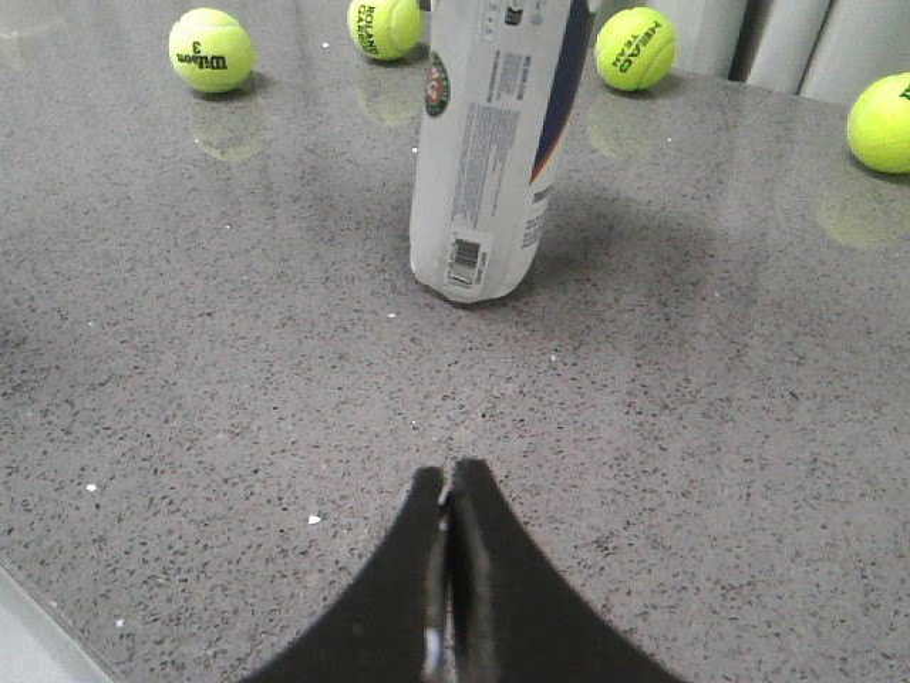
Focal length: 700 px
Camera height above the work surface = 257 millimeters
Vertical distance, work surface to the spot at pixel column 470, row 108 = 122 millimeters
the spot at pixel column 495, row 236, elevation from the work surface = 55 millimeters
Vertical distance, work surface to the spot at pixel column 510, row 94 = 129 millimeters
